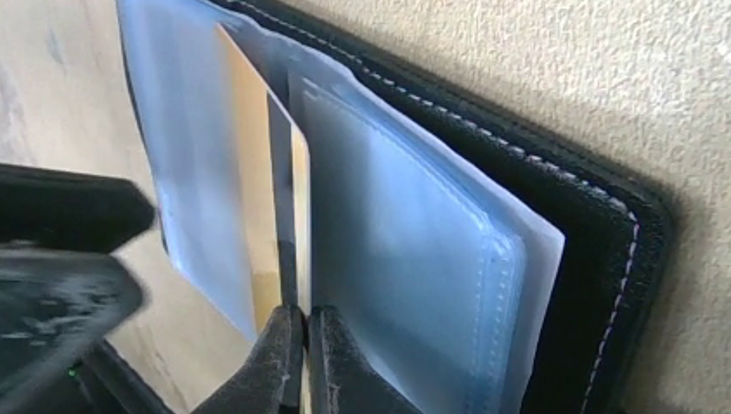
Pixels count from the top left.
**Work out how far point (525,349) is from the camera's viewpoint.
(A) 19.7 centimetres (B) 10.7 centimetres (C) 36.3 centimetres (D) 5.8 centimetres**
(B)

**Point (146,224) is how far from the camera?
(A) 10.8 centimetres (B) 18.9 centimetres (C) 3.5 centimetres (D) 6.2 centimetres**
(B)

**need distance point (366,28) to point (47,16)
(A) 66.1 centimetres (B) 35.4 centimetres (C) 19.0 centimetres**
(C)

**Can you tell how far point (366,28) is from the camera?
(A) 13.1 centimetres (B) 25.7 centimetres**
(A)

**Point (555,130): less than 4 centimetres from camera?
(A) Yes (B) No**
(B)

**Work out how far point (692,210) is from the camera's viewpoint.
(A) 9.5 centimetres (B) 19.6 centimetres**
(A)

